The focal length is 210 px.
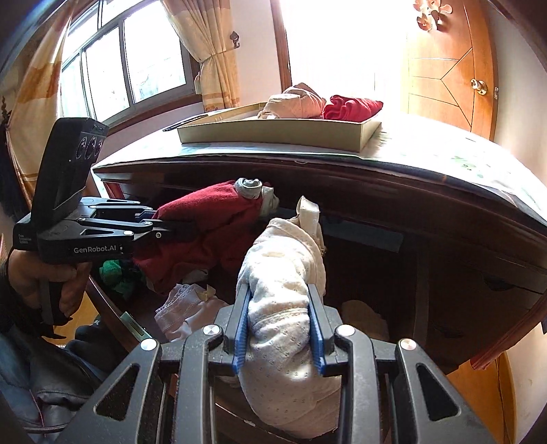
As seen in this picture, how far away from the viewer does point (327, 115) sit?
0.28 metres

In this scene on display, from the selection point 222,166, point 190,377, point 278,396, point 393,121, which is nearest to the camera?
point 190,377

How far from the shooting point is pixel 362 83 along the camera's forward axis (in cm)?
109.5

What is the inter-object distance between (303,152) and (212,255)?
0.13m

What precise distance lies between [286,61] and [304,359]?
4.530 ft

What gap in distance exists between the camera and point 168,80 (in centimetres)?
112.7

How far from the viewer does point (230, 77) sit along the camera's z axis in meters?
1.02

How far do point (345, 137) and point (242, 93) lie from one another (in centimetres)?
119.8

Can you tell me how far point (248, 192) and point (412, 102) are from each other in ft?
4.31

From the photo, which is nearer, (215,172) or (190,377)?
(190,377)

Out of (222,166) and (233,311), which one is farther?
(222,166)

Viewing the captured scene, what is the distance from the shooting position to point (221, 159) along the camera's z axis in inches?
8.79

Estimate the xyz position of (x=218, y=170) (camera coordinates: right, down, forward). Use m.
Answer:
(-0.062, -0.059, 0.229)

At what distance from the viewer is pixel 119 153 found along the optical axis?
0.45 m

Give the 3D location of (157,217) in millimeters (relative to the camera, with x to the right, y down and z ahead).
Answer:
(-109, -6, 178)

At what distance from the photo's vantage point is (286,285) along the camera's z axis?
0.10 metres

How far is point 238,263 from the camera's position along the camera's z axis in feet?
0.68

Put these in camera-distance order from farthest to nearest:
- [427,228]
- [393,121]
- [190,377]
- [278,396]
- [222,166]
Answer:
[393,121] > [222,166] > [427,228] > [278,396] > [190,377]

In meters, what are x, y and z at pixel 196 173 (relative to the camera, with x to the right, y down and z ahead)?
(-0.096, -0.062, 0.249)

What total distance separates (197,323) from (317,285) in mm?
138

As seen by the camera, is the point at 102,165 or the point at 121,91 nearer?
the point at 102,165

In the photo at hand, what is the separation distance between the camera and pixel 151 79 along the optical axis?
110.8 centimetres

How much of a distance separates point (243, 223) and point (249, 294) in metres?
0.10
